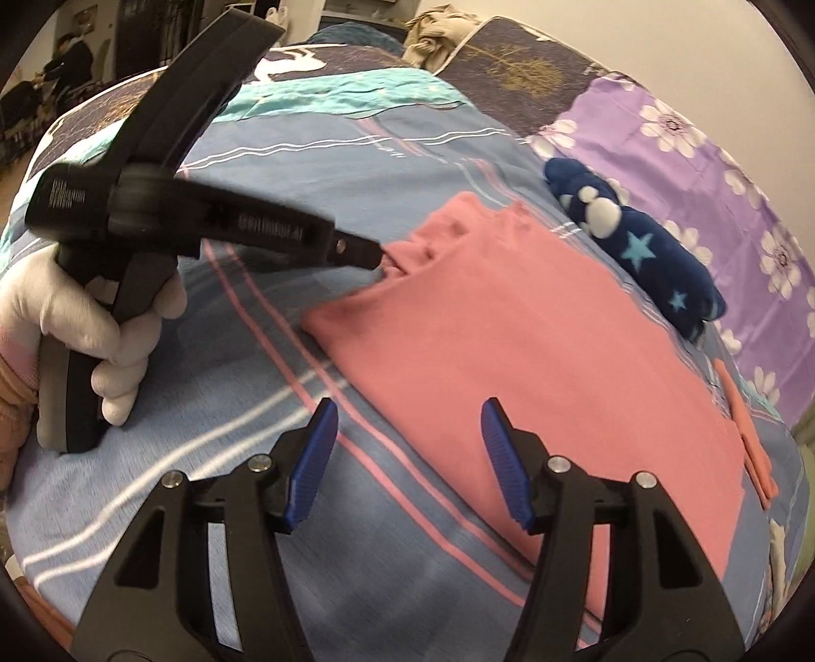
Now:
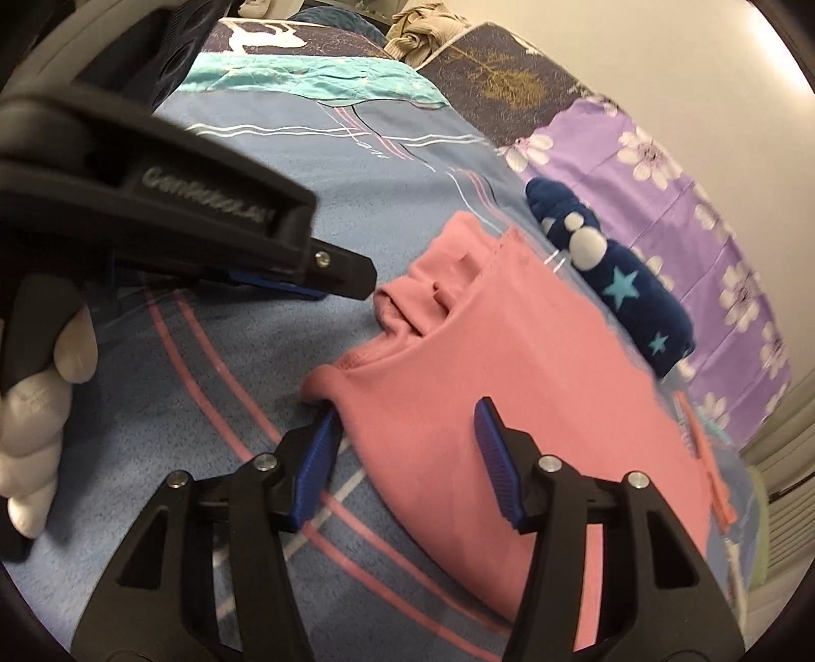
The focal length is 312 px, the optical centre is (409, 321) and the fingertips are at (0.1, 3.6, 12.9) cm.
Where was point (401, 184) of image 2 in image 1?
[410, 175]
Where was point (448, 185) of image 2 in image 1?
[455, 173]
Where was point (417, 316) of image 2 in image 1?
[408, 264]
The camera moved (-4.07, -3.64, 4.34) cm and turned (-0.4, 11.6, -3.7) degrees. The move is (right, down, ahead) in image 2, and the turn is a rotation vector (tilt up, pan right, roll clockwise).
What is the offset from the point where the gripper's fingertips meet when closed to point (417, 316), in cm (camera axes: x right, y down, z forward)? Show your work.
Same point in image 1: (408, 264)
Lens distortion: small
Corrected for the turn = (408, 264) rotated by (0.4, -11.6, 3.7) degrees = (348, 259)
Parallax in x = 348 − 417 = -69 px
Pixels from centre = 348 − 409 = -61 px
Depth = (focal length × move right − pixels from centre × move ahead) ÷ parallax = (312 × (-4.07) − (-61) × 4.34) ÷ (-69) = (-1269.84 − (-264.74)) ÷ (-69) = -1005.1 ÷ (-69) = 14.6 cm
Right of the camera = (x − centre x) × depth ÷ focal length = (417 − 409) × 14.6 ÷ 312 = 0.4 cm
Down from the camera = (y − centre y) × depth ÷ focal length = (316 − 321) × 14.6 ÷ 312 = -0.2 cm
Offset = (right, down, depth) − fingertips = (0.4, -0.2, 14.6) − (0.1, 3.6, 12.9) = (0.3, -3.8, 1.7) cm
Between the fingers? no
